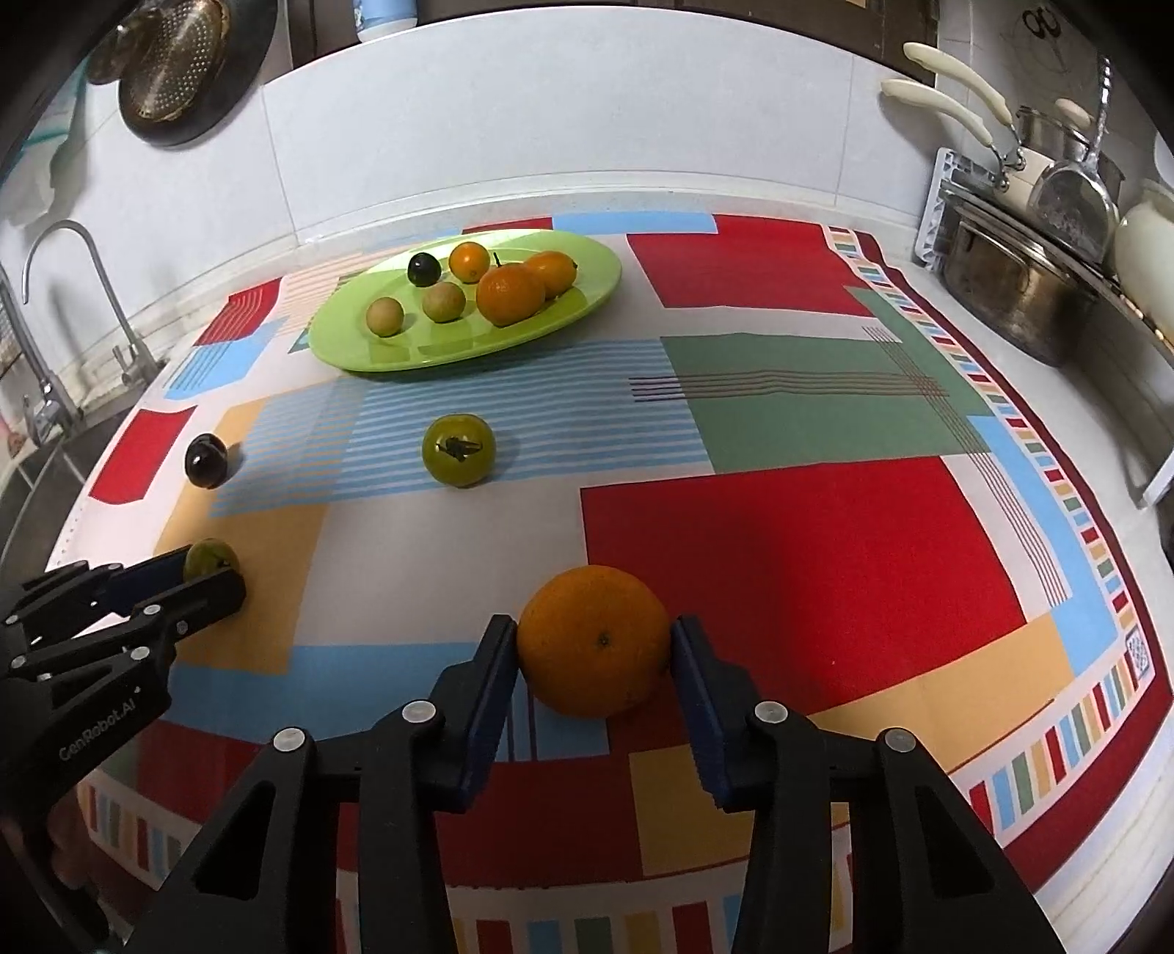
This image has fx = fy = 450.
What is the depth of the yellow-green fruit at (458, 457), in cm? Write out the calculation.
True span ≈ 2.8 cm
Opposite edges: (458, 414), (458, 486)
Span in the image = 486 - 414 = 72 px
Depth = focal length · true span / span in the image = 450 · 2.8 / 72 = 17.5 cm
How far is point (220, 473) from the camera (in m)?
0.18
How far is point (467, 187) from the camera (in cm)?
34.2
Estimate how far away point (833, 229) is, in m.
0.37
